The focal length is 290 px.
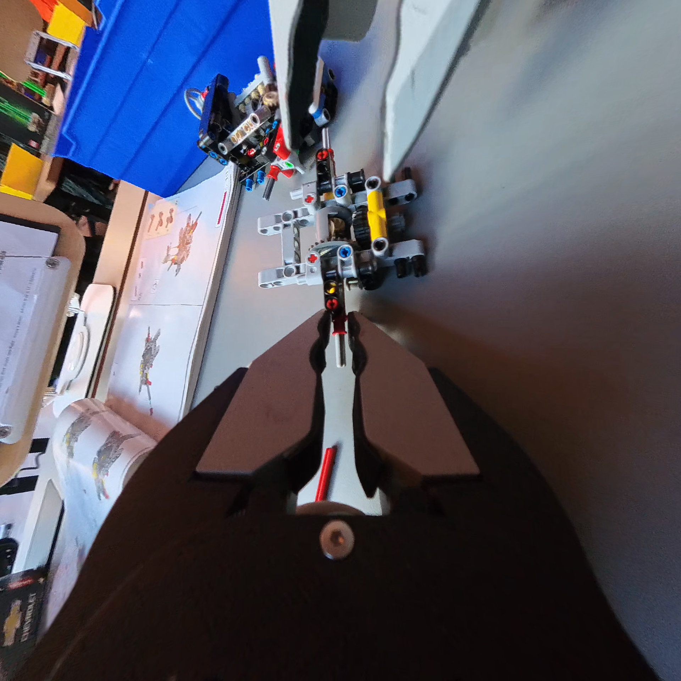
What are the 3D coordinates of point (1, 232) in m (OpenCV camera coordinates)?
(-0.389, -0.124, 0.328)

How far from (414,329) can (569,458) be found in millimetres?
72

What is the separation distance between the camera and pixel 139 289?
0.346 meters

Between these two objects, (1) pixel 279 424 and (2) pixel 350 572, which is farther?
(1) pixel 279 424

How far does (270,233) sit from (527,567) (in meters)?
0.168

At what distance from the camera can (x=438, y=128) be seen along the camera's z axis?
14.6 centimetres

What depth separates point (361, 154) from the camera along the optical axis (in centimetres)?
17.5

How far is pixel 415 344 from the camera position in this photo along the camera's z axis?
0.435ft

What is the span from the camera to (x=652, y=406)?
0.085 meters

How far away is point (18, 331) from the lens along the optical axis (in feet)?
1.055

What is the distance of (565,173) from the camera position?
0.359 ft

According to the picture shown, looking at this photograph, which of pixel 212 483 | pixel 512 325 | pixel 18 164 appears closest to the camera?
pixel 212 483

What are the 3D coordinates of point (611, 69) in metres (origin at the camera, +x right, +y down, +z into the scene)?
(0.101, -0.101, 0.107)

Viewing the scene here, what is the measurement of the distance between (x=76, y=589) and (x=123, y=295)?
44.8 centimetres

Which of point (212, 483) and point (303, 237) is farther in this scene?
point (303, 237)

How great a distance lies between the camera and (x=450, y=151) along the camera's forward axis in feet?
0.459

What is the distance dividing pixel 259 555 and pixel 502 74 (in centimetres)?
19.9

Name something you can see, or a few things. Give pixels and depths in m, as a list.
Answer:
- red-collared grey axle pin [339,341]: 0.135 m
